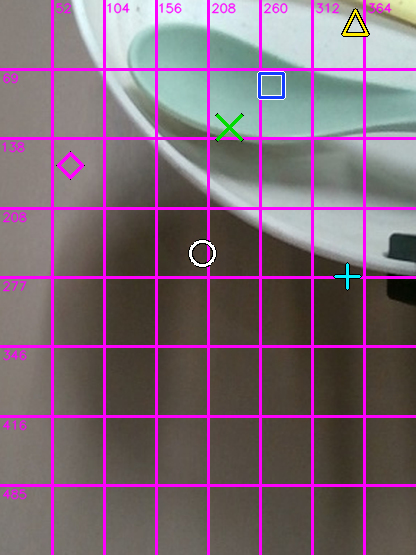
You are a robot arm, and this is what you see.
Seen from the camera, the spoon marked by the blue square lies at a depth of 0.17 metres.
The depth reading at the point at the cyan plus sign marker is 0.28 metres.
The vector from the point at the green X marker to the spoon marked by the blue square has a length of 0.02 metres.
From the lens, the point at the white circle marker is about 0.27 metres away.
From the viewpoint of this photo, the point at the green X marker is 0.17 metres away.
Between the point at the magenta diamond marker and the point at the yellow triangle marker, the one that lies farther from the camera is the point at the magenta diamond marker.
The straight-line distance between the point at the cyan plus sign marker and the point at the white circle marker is 0.07 metres.
